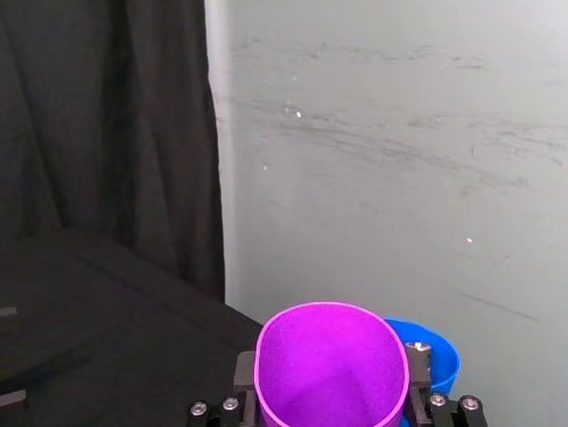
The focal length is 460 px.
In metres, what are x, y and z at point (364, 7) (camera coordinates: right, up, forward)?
(0.114, 0.292, 0.649)

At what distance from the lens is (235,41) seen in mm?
841

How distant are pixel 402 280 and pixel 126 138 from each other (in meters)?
0.545

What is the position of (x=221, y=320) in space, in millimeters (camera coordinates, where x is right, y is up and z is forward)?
(-76, -130, 559)

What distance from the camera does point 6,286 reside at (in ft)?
2.081

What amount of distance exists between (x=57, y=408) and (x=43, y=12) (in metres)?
0.562

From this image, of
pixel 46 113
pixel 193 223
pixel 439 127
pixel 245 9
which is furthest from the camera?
pixel 193 223

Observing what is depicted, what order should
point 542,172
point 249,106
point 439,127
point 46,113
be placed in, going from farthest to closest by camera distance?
point 249,106, point 46,113, point 439,127, point 542,172

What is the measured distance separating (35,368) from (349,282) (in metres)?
0.516

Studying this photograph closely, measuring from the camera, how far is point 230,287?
109.4 centimetres

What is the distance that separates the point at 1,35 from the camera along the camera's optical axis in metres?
0.662

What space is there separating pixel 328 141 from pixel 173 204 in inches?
13.56

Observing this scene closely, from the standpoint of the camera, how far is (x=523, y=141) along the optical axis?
1.833 ft

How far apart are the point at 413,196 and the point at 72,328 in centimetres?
49.4

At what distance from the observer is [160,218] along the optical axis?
2.996ft

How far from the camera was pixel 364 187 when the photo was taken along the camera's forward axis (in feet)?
2.439

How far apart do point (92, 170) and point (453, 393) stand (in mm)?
724

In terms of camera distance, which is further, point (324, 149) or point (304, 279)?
point (304, 279)

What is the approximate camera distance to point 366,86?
0.685m

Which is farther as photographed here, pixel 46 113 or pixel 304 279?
pixel 304 279

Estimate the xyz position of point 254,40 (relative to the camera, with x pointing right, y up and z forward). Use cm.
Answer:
(-5.1, 30.4, 80.8)

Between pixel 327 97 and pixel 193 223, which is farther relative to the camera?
pixel 193 223

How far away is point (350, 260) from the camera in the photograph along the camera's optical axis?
81.4cm
